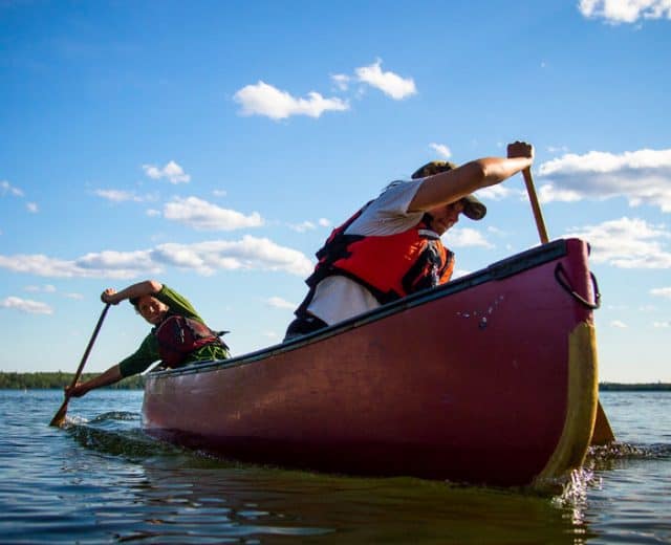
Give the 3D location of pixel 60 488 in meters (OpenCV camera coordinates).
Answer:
(-1.45, 1.14, 3.74)

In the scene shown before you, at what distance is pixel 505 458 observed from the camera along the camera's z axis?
3.18m

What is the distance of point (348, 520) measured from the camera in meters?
2.79

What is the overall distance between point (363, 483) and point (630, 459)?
293 cm

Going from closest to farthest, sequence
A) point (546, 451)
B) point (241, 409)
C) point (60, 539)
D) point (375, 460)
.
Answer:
point (60, 539)
point (546, 451)
point (375, 460)
point (241, 409)

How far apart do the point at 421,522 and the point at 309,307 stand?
5.99 feet

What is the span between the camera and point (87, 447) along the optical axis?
646cm

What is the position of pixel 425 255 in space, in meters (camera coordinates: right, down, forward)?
(0.54, -0.10, 4.25)

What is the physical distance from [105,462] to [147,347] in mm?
2135

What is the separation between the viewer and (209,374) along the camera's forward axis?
202 inches

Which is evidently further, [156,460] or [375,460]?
[156,460]

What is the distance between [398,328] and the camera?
11.4ft

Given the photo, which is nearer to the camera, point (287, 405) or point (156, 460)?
point (287, 405)

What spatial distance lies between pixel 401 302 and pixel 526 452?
2.93ft

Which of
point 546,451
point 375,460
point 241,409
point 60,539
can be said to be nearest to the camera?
point 60,539

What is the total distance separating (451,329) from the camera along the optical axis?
10.8 ft

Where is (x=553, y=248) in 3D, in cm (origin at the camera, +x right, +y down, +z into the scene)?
(93, -10, 303)

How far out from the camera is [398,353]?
3.46m

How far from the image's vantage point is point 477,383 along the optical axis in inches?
126

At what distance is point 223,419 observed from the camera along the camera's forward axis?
491cm

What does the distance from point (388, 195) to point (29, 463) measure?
3.24m

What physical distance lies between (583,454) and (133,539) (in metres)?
1.88

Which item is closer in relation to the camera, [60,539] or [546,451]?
[60,539]
